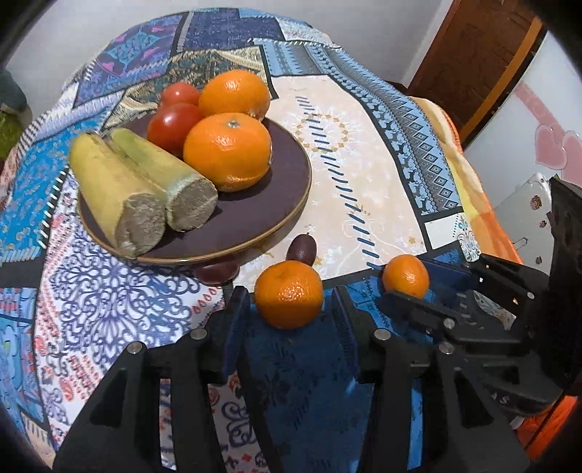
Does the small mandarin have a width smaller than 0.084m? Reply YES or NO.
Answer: YES
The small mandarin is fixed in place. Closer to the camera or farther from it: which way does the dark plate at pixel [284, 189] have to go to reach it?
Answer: Closer
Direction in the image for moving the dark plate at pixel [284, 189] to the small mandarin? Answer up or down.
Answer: Down
